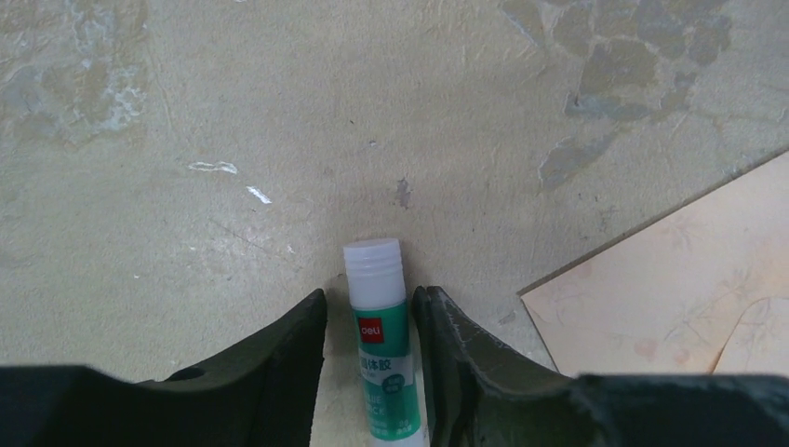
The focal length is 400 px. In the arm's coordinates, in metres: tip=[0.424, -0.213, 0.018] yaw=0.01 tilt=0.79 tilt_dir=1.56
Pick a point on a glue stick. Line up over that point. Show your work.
Glue stick: at (373, 263)
Going straight down, the gripper lands at: (379, 292)
Error right in the image ~ -0.002 m
Error up in the image ~ 0.012 m
Image right, in the arm's axes = (cos(yaw), sin(yaw)) = (cos(0.01), sin(0.01)) = (1.000, 0.010)
Image up, in the arm's axes = (-sin(yaw), cos(yaw)) = (-0.010, 1.000)
Move = error right * image right + error up * image up = -0.002 * (1.000, 0.010) + 0.012 * (-0.010, 1.000) = (-0.002, 0.012) m
Target = tip + move = (0.424, -0.213) + (-0.002, 0.012) = (0.422, -0.201) m
Distance to move = sqrt((-0.002)**2 + 0.012**2) = 0.012 m
Lined up before the move (within 0.02 m)? 0.012 < 0.02, so yes
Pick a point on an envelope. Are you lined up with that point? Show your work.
Envelope: at (669, 306)
Going straight down, the gripper lands at: (379, 292)
Error right in the image ~ 0.115 m
Error up in the image ~ -0.007 m
Image right, in the arm's axes = (cos(yaw), sin(yaw)) = (cos(0.01), sin(0.01)) = (1.000, 0.010)
Image up, in the arm's axes = (-sin(yaw), cos(yaw)) = (-0.010, 1.000)
Move = error right * image right + error up * image up = 0.115 * (1.000, 0.010) + (-0.007) * (-0.010, 1.000) = (0.115, -0.006) m
Target = tip + move = (0.424, -0.213) + (0.115, -0.006) = (0.539, -0.219) m
Distance to move = sqrt(0.115**2 + (-0.006)**2) = 0.115 m
Lined up (within 0.02 m)? 0.115 >= 0.02, so no
